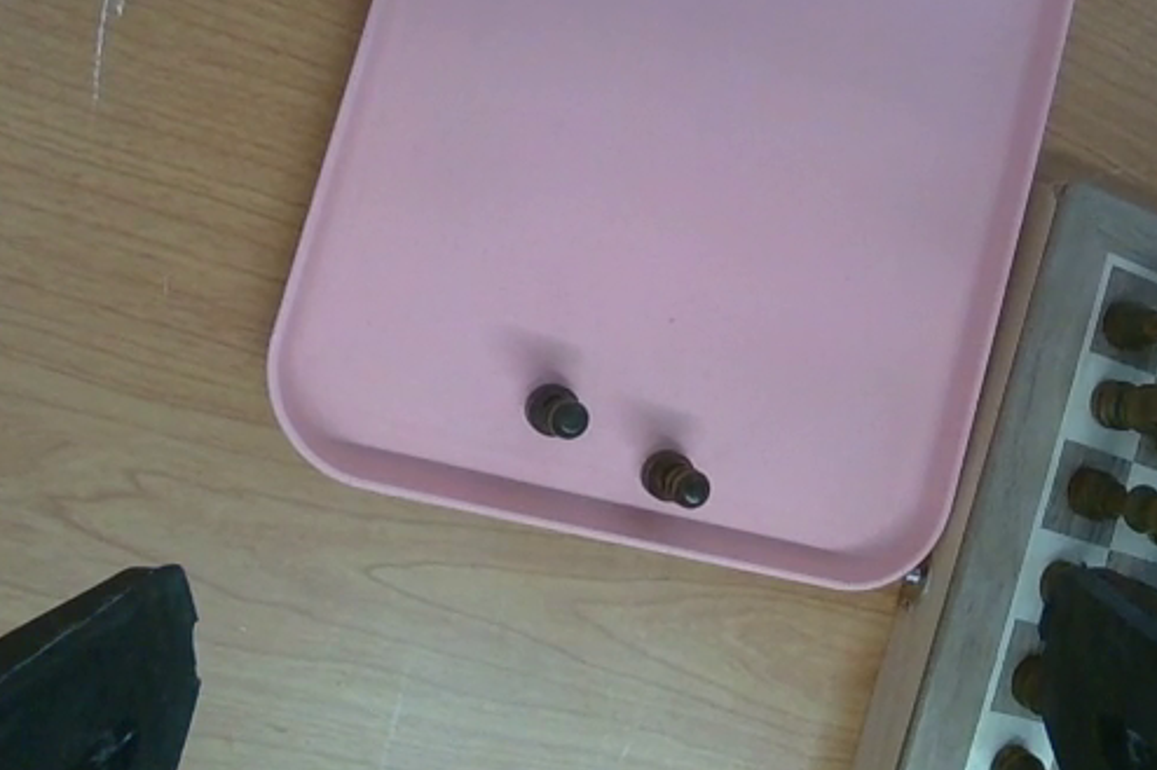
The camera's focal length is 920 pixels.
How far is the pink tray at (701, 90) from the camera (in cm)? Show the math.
Physical size ≈ 22.1 cm
Edges: (367, 25), (1028, 182)
Size in pixels = √((1028 − 367)² + (182 − 25)²) = 679 px
Depth = focal length × physical size ÷ size in pixels = 920 × 22.1 ÷ 679 = 29.9 cm
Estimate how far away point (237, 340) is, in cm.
25.4
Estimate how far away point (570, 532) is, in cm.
26.7
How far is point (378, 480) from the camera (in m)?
0.25
